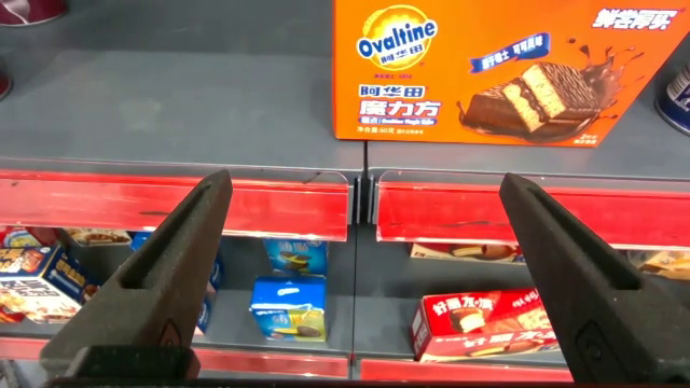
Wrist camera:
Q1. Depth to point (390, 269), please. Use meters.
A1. 0.614

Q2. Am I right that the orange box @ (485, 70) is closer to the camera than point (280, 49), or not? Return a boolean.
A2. true

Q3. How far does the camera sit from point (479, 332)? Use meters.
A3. 0.451

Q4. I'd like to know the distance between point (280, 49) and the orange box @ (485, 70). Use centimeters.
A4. 19.0

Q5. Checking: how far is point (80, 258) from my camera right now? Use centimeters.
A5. 60.7

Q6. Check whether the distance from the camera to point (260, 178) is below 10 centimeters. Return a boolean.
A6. false

